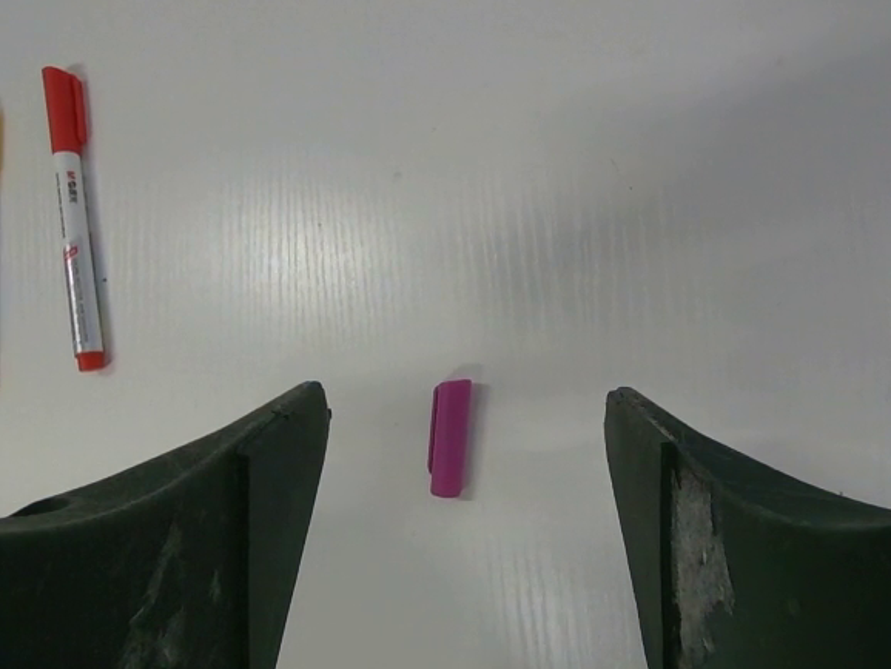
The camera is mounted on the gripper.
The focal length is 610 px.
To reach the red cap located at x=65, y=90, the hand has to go left.
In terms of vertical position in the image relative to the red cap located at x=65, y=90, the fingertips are further down.
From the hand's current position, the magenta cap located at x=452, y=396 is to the left.
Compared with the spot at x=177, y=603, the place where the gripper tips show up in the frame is higher.
